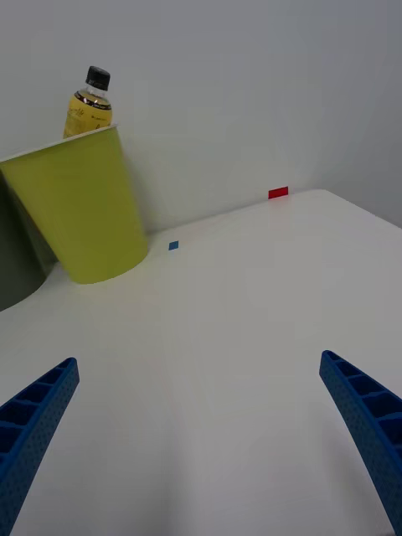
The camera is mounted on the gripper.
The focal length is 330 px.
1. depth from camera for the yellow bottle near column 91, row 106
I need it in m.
roughly 0.475 meters
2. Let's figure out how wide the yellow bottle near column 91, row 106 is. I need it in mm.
roughly 58 millimeters
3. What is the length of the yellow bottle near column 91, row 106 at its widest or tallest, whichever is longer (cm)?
roughly 8.7 centimeters
